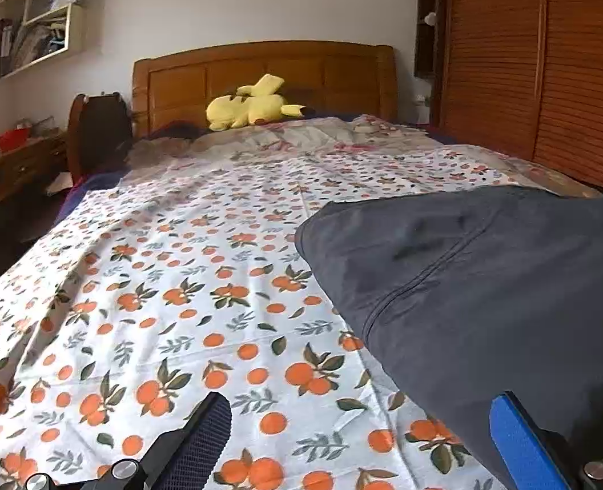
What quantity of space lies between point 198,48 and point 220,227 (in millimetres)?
1626

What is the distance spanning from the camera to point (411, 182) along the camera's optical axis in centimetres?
80.6

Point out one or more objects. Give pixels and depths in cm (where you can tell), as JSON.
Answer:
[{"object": "yellow plush toy", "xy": [248, 107], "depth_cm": 163.0}, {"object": "folded dark grey garment", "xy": [506, 282]}, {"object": "orange-print bedsheet", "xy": [226, 316], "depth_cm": 36.4}]

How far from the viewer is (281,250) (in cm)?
50.9

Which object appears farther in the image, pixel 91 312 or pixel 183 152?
pixel 183 152

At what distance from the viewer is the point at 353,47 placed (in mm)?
1812

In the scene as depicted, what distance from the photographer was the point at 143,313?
37.9 centimetres

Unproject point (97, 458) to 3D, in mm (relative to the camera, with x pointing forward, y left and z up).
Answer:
(199, 166, -150)

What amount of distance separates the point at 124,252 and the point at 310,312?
14.12 inches

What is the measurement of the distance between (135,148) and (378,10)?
1.56 m

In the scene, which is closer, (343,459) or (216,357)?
(343,459)

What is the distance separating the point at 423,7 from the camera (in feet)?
5.67

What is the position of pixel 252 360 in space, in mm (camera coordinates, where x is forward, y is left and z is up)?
(298, 45, -100)

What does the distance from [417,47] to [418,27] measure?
0.14 metres

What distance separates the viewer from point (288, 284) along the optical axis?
1.375 feet

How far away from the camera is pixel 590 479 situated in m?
0.04

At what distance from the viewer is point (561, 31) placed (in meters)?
0.76

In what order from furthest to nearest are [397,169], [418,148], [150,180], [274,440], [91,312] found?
[418,148] → [150,180] → [397,169] → [91,312] → [274,440]
